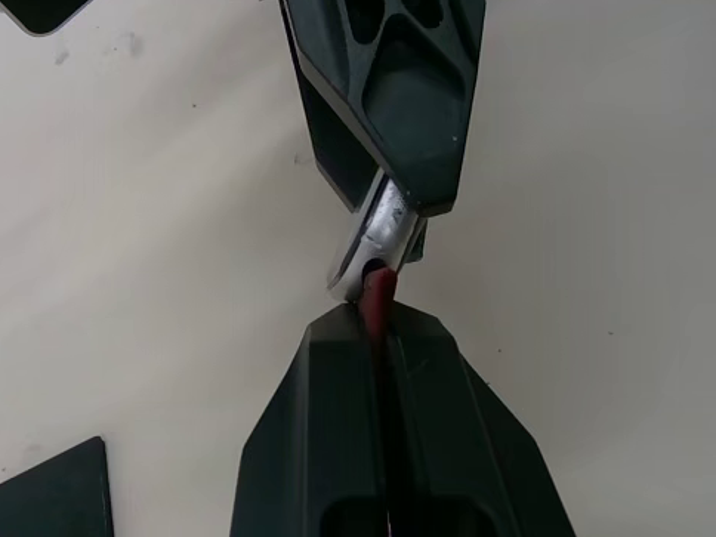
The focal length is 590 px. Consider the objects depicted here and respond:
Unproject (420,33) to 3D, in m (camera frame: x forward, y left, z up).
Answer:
(0.081, -0.009, 0.033)

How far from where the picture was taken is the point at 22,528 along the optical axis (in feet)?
0.667

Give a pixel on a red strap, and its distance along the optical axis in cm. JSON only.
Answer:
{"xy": [380, 298], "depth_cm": 8.5}

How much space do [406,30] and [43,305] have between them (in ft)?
0.735

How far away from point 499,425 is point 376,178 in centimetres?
3.9

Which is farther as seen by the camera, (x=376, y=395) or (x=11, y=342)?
(x=11, y=342)

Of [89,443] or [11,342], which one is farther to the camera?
[11,342]

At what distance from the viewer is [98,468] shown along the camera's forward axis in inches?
7.85

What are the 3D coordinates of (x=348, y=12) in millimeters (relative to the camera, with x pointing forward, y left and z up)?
(81, 1, 36)

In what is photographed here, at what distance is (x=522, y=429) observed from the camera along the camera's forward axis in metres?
0.070

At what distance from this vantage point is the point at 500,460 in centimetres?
6.5

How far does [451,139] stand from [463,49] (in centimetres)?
1.4

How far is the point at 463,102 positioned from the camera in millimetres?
86

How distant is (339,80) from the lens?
3.13 inches

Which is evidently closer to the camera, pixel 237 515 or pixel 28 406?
pixel 237 515

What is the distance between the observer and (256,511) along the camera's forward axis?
0.202ft

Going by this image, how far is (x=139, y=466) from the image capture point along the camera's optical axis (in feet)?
0.637
